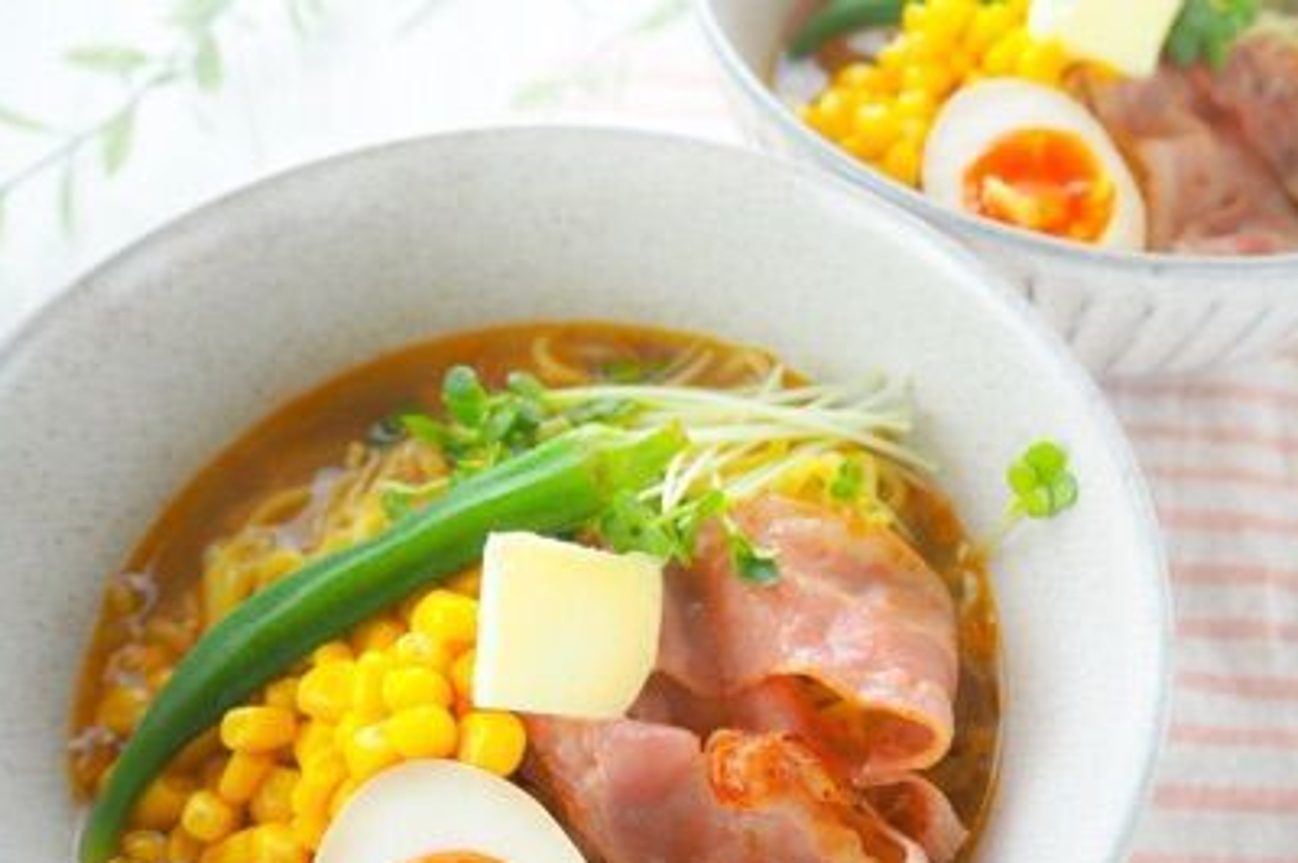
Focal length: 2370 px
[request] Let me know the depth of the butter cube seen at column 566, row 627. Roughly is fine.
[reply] 34 cm
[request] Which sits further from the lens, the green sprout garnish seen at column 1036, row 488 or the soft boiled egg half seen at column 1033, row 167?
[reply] the soft boiled egg half
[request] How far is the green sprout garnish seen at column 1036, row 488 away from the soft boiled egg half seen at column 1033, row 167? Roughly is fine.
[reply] 10 cm
